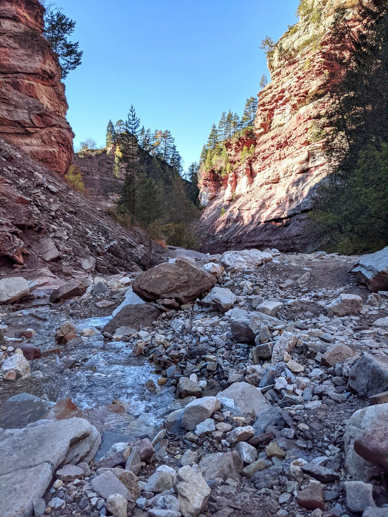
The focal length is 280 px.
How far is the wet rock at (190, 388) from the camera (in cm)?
343.0
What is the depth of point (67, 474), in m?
1.918
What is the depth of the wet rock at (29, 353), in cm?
454.3
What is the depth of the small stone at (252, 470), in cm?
199.2
